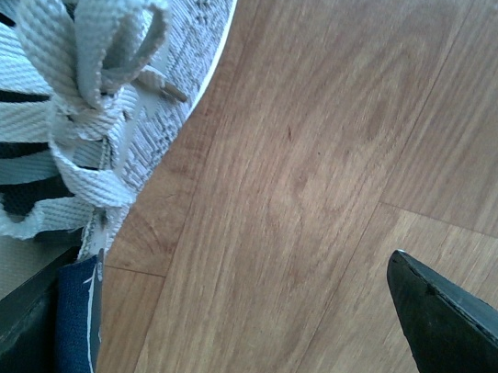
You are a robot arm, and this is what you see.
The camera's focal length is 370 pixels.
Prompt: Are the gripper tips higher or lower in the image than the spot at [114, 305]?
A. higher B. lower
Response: A

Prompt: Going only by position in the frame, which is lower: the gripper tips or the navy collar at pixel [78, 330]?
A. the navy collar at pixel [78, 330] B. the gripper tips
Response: A

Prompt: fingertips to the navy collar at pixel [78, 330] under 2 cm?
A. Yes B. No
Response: B

